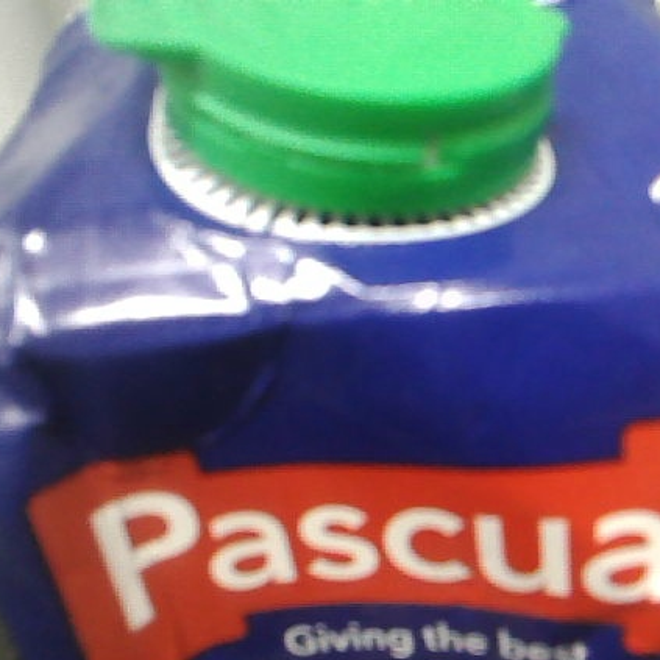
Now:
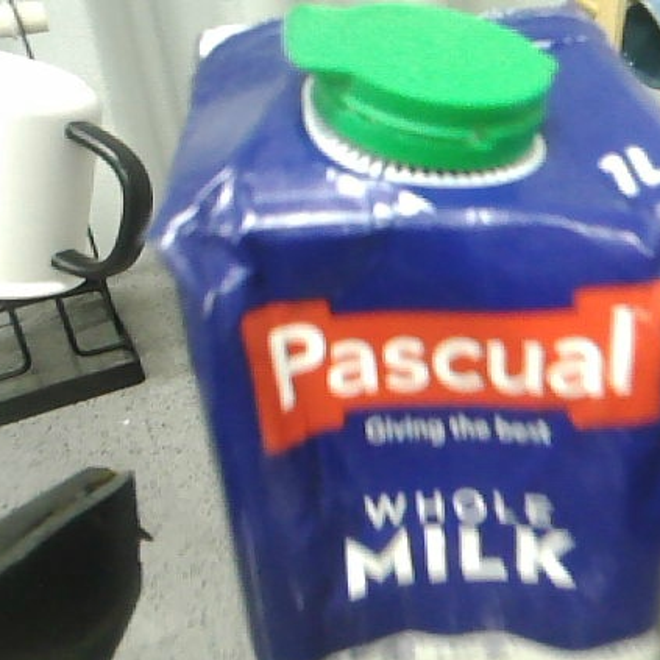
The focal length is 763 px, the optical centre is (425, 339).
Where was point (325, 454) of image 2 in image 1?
moved
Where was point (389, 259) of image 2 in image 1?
moved
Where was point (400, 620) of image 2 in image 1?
out of view
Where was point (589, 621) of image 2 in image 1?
out of view
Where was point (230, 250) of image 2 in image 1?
moved
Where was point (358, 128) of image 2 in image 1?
moved
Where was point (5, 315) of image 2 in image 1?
hidden
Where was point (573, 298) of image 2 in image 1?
moved
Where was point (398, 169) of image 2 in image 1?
moved
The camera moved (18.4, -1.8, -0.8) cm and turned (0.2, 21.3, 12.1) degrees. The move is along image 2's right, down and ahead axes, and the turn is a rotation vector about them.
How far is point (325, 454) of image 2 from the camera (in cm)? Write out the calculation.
In image 1: it moved, so can't triangulate
Depth ≈ 10.5 cm
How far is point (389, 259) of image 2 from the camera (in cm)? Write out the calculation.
In image 1: it moved, so can't triangulate
Depth ≈ 9.1 cm
